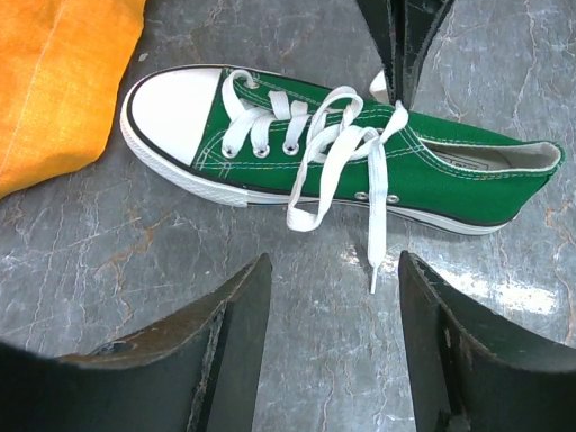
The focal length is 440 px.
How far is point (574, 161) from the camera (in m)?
0.326
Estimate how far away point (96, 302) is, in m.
0.263
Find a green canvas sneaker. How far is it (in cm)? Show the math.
Pixel: (244, 137)
Endpoints: (120, 123), (500, 227)
Apparent size = √((500 - 120)² + (227 - 123)²) = 394 px
Real size ≈ 24.0 cm
Depth = focal length · real size / apparent size = 440 · 24.0 / 394 = 26.8 cm
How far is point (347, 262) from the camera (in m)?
0.285
